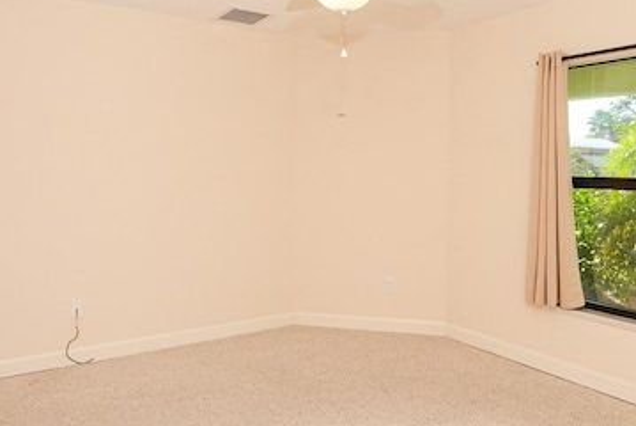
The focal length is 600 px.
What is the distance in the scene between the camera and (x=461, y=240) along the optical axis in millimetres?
4706

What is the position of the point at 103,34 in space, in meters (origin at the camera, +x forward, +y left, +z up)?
(3.97, 1.47, 1.22)

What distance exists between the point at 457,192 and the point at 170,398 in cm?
260

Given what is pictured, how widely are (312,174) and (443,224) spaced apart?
1.15m

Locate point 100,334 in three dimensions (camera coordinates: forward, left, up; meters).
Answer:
(4.14, 1.52, -0.84)

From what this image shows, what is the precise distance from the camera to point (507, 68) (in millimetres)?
4256

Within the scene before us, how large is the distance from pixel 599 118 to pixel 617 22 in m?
0.60

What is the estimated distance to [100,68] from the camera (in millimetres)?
3975

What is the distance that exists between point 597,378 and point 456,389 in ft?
2.85

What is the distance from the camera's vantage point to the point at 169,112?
170 inches

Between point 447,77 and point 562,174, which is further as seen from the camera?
point 447,77

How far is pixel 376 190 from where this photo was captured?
4.91m

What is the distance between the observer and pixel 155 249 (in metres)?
4.34

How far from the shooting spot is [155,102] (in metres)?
4.25

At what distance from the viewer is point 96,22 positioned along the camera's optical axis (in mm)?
3930

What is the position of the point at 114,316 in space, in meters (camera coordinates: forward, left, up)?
(4.19, 1.44, -0.72)

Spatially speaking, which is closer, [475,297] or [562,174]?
[562,174]

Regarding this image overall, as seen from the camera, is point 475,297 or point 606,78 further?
point 475,297

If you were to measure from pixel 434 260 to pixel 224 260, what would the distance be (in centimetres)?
168

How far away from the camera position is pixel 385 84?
4.83 m

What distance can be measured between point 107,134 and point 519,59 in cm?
292
